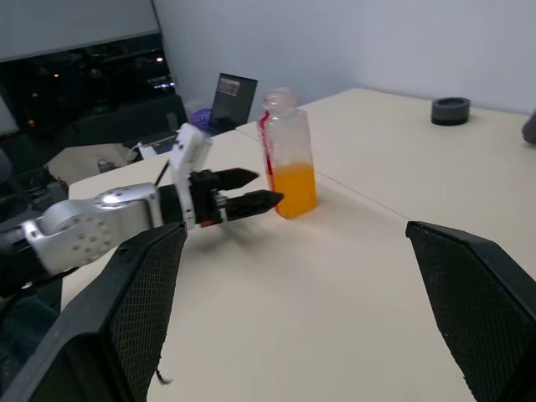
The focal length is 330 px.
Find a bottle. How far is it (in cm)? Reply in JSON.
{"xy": [283, 126], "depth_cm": 36.7}
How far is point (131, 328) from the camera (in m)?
0.06
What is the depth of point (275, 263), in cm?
35.8
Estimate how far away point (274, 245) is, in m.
0.38
